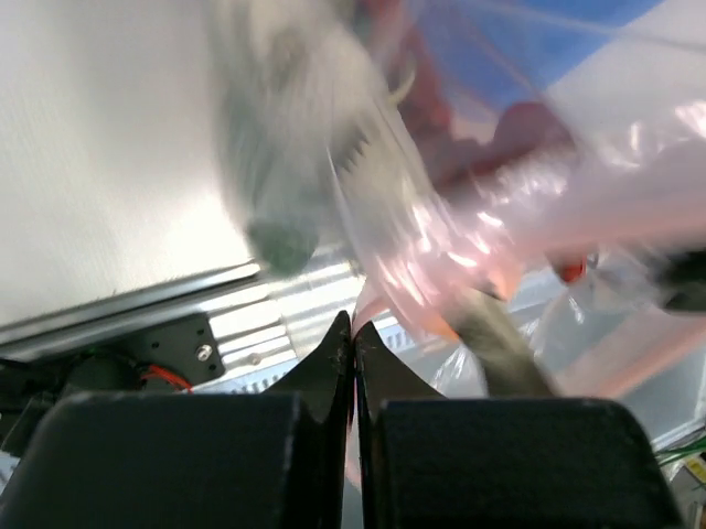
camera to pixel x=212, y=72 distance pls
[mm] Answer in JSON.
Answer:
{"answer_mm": 333}
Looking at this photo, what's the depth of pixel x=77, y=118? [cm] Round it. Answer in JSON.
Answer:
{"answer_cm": 31}
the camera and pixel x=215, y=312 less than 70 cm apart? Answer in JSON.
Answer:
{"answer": true}
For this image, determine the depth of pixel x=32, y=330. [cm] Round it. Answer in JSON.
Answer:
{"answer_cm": 35}
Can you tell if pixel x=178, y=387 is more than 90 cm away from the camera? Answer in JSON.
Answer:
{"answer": false}
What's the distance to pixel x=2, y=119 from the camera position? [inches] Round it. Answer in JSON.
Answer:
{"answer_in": 12}
